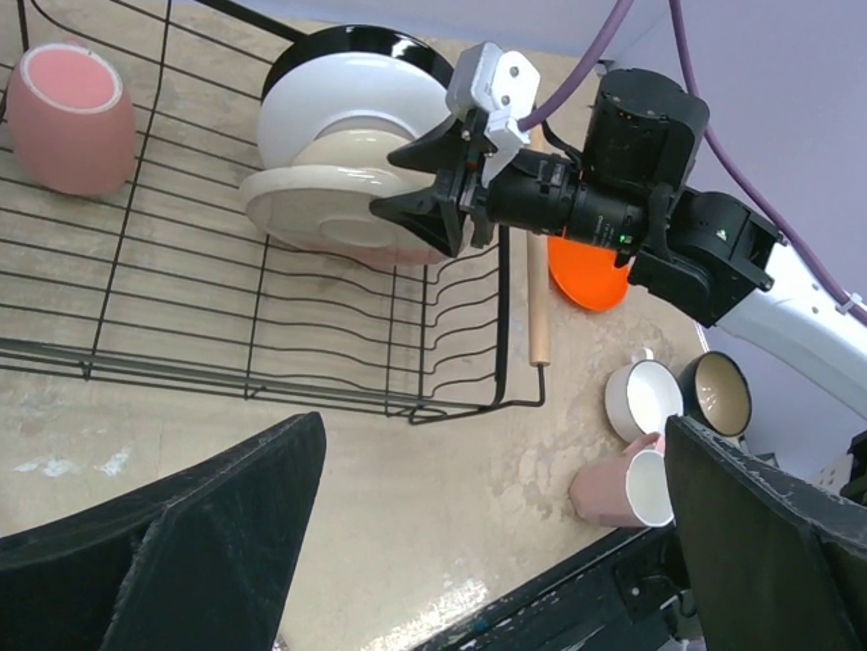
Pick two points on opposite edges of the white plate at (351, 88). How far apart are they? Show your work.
Actual size ≈ 16.5 cm
Opposite edges: (259, 120), (438, 82)
Apparent size = √((438 − 259)² + (120 − 82)²) = 183 px
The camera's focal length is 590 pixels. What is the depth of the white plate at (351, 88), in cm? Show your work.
Distance = focal length × actual size ÷ apparent size = 590 × 16.5 ÷ 183 = 53.2 cm
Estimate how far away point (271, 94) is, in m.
0.510
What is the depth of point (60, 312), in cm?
47.0
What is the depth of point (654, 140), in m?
0.351
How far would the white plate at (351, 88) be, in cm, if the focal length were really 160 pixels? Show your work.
Distance = focal length × actual size ÷ apparent size = 160 × 16.5 ÷ 183 = 14.4 cm
